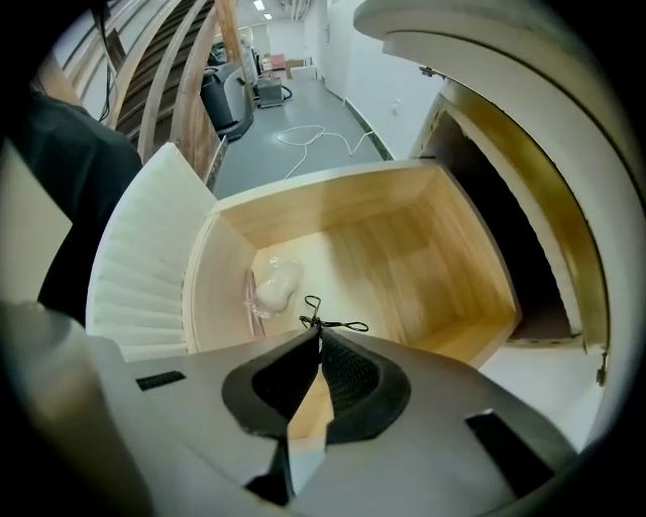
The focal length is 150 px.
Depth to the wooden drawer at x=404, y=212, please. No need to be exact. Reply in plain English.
Depth: 24 cm.
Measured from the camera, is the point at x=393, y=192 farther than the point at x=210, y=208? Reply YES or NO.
YES
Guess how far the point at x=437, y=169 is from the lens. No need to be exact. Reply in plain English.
About 16 cm.
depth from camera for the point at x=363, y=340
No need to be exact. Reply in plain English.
Somewhere near 9 cm.
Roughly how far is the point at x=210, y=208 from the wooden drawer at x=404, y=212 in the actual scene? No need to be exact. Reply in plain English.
Approximately 28 cm.
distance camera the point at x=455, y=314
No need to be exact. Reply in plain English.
18 cm from the camera.
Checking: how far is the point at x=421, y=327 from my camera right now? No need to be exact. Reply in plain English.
I'd estimate 18 cm.
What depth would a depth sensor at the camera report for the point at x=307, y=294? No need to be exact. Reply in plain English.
I'd estimate 20 cm.
